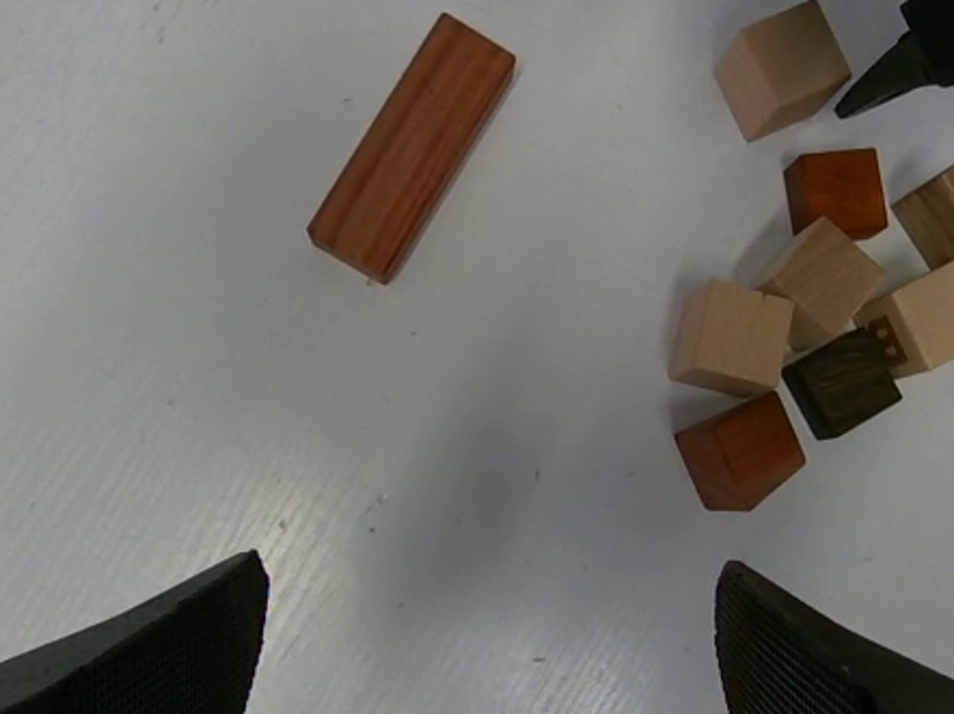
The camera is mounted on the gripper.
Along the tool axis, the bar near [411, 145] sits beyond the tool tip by 7.1 inches.
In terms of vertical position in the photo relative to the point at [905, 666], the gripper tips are further up.
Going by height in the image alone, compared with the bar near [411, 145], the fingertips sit lower.
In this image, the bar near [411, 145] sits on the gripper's left.
